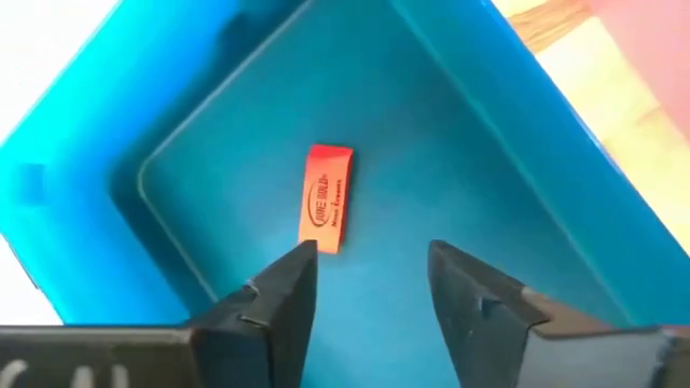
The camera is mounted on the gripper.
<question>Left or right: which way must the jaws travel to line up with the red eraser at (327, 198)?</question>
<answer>The red eraser at (327, 198)? left.</answer>
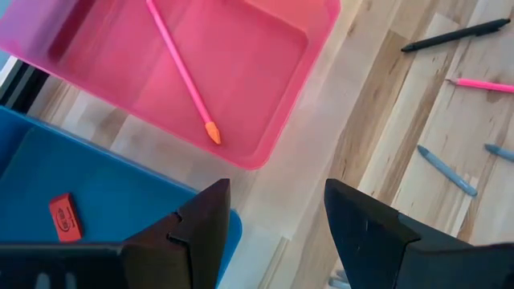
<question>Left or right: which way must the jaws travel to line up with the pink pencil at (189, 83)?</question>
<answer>The pink pencil at (189, 83)? left.</answer>
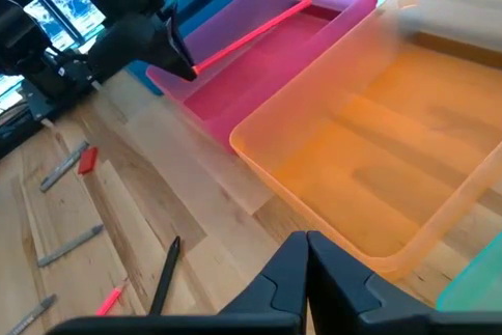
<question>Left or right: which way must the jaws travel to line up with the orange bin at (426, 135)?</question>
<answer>The orange bin at (426, 135)? right.</answer>
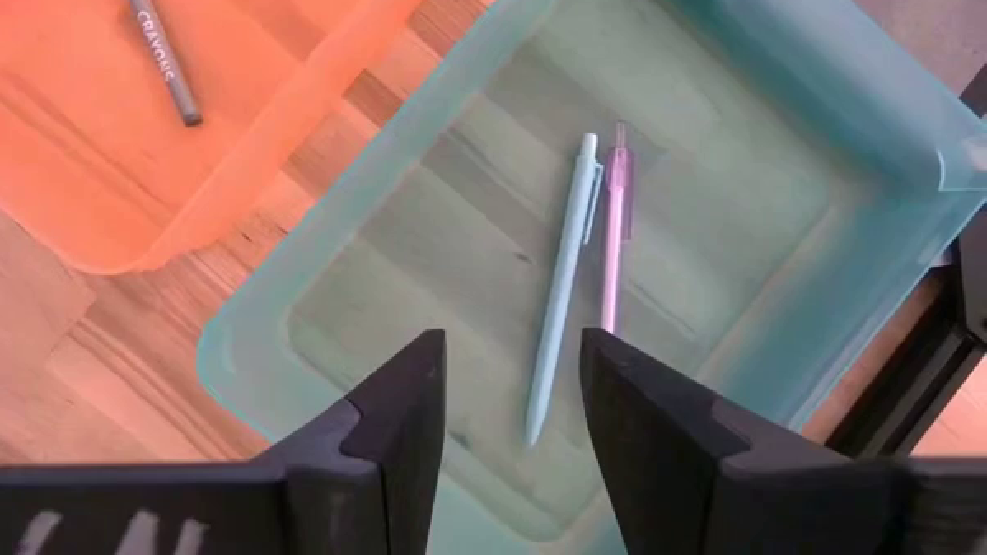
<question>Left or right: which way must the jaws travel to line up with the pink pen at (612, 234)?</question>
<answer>The pink pen at (612, 234)? right.</answer>
